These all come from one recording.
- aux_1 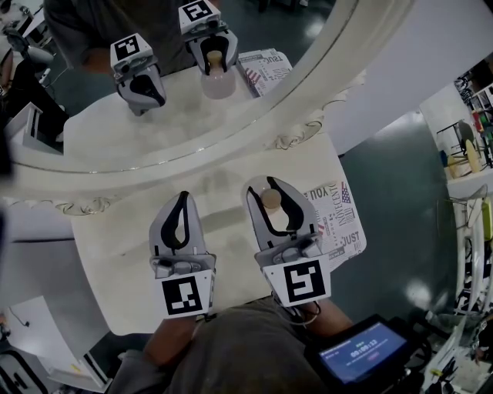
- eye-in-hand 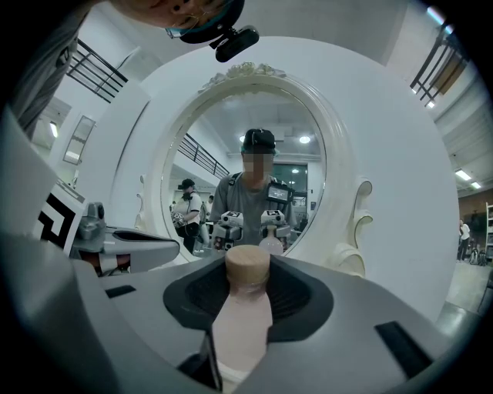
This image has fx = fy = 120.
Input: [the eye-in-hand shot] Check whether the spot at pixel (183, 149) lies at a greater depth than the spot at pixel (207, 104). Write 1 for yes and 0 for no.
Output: 1
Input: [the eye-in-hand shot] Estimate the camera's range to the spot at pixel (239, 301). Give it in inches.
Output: About 3.5 inches.
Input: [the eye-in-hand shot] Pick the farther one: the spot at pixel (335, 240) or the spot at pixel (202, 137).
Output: The spot at pixel (202, 137).
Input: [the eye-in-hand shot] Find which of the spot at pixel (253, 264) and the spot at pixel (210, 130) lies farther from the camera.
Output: The spot at pixel (210, 130).
